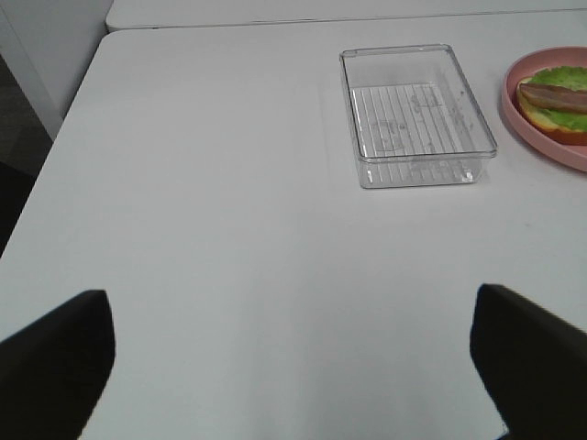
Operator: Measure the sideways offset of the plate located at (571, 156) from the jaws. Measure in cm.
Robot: 28.6 cm right
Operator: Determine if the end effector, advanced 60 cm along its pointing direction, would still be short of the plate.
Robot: No
